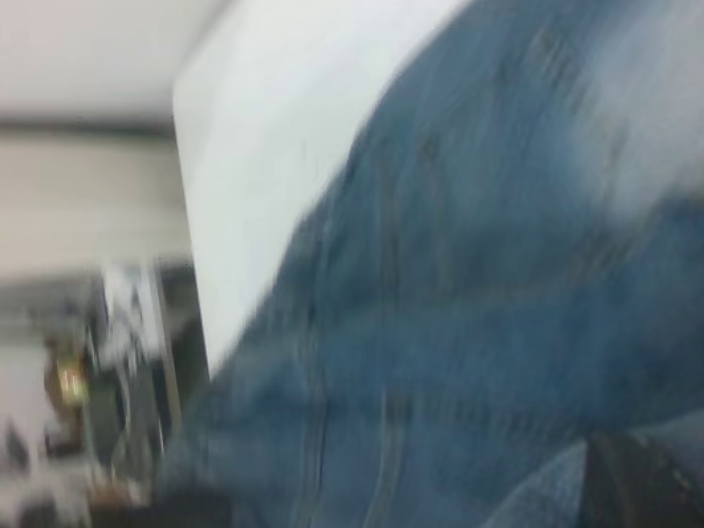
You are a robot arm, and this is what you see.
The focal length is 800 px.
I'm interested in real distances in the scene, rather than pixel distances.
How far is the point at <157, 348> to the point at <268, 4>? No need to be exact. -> 1.08 metres
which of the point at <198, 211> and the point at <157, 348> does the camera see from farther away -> the point at <157, 348>
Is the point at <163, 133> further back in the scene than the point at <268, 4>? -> yes
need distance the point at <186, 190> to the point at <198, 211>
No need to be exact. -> 0.05 metres
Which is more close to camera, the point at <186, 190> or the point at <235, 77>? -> the point at <235, 77>
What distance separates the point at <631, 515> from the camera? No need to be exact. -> 0.10 metres
